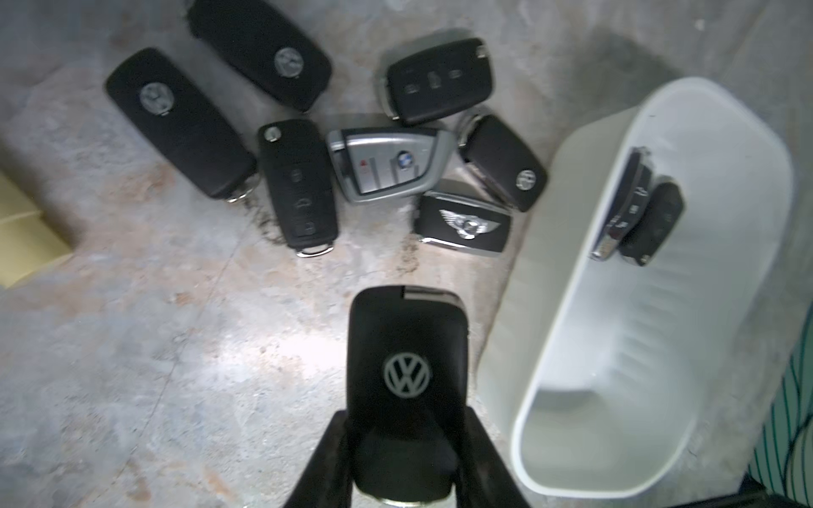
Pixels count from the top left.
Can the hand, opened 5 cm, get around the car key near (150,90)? yes
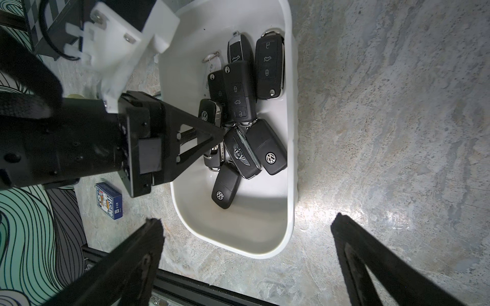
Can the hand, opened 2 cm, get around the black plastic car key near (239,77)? no
